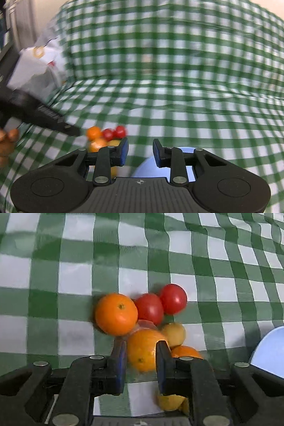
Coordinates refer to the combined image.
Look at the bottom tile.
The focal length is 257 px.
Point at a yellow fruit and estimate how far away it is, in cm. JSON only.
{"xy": [174, 334], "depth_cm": 24.7}
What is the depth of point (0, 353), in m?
0.185
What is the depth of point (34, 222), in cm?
24.5
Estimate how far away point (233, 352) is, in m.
0.283
